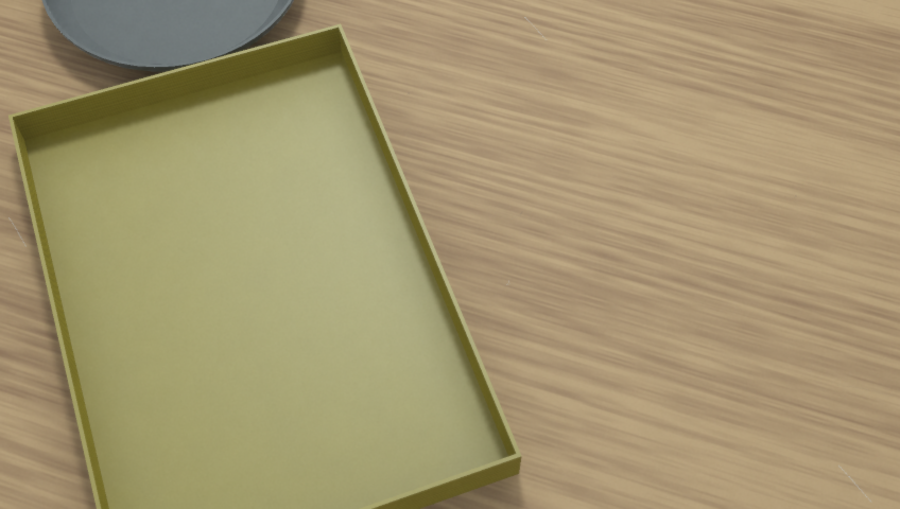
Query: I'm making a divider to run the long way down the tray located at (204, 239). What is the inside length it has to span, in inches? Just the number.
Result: 12
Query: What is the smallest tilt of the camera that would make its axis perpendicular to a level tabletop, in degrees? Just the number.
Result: 30
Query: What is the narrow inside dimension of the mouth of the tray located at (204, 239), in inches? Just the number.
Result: 8
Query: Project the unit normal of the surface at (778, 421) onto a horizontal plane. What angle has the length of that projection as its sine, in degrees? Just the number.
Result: 0
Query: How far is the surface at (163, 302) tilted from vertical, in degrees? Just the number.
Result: 90
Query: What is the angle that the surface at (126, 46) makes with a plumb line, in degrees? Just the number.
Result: 90
